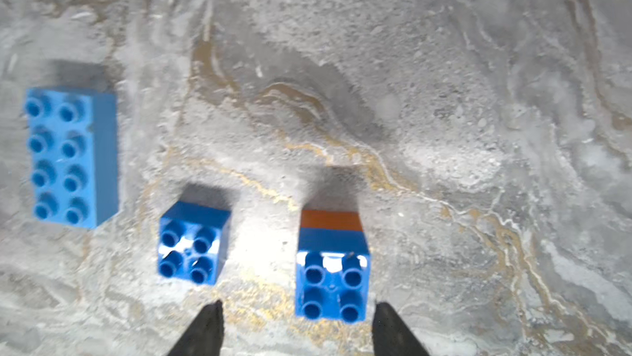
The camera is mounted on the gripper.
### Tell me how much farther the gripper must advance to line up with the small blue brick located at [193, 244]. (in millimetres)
50 millimetres

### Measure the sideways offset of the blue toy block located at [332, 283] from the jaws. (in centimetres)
Right by 1.3 centimetres

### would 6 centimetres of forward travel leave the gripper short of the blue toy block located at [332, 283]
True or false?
False

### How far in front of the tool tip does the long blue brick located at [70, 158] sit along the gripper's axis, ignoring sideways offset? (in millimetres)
62 millimetres

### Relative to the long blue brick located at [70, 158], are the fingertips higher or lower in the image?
Lower

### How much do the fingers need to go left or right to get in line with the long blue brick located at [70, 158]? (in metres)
Left by 0.109 metres

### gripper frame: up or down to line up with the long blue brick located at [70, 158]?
Up

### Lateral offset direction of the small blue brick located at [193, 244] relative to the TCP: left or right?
Left

